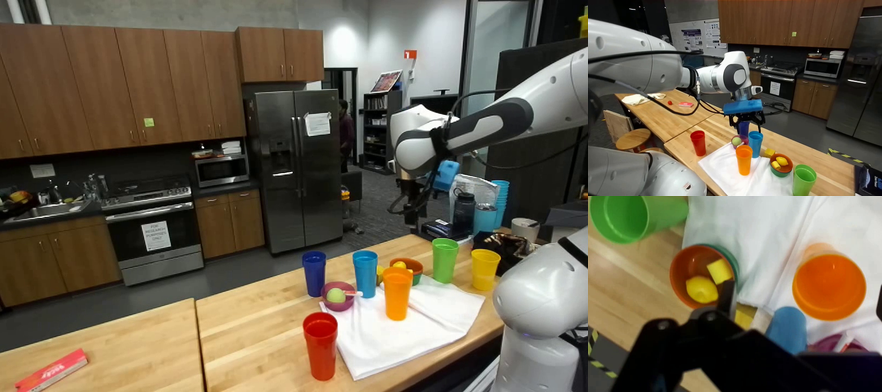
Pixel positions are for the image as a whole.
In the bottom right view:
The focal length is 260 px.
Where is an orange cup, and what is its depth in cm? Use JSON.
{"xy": [828, 287], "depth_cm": 35.4}
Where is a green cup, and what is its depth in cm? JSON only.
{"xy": [666, 209], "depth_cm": 39.2}
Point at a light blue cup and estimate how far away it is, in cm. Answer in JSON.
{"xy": [787, 330], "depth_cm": 39.8}
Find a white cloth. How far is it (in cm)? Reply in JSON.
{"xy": [760, 207], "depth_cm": 44.9}
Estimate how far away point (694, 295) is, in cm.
45.7
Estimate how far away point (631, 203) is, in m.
0.410
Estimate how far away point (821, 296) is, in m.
0.357
